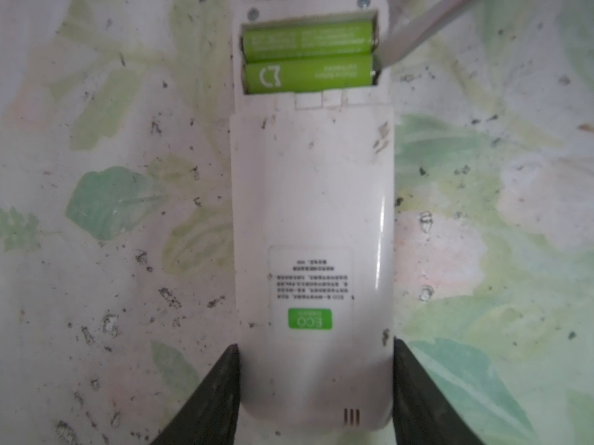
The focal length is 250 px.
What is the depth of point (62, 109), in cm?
11.6
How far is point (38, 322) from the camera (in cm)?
13.0
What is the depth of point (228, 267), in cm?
10.9
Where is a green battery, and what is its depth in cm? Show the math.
Pixel: (323, 39)
Edge pixels: (243, 46), (373, 36)
Apparent size = √((373 - 243)² + (46 - 36)²) = 130 px
Actual size ≈ 4.2 cm
Depth = focal length × actual size / apparent size = 250 × 4.2 / 130 = 8.1 cm
